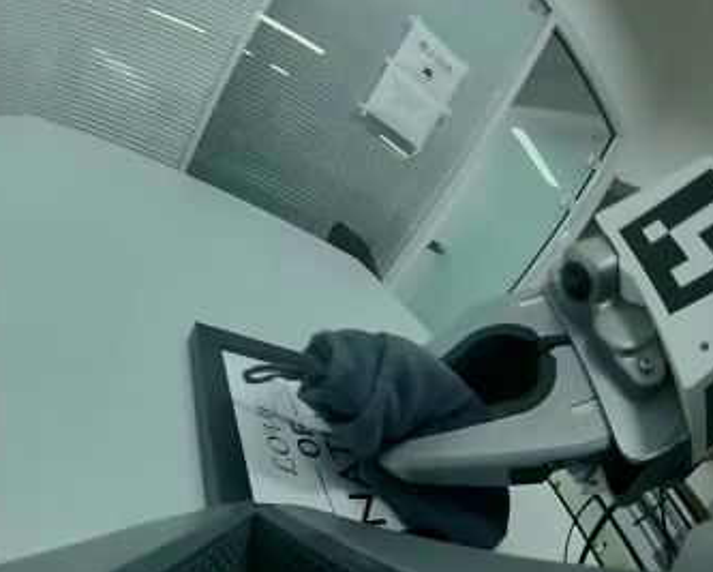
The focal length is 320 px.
From where the camera sits, does the point at [482, 345] lie nearer than the point at [16, 414]? Yes or no?
no
between the point at [270, 226] and the point at [247, 358] which is further from camera
The point at [270, 226] sits farther back.
Distance of the point at [16, 414] relative to the point at [270, 226]?
They're about 674 millimetres apart.
How big is the depth gap between the point at [446, 268] and the point at [326, 296]?
2156 millimetres, approximately.
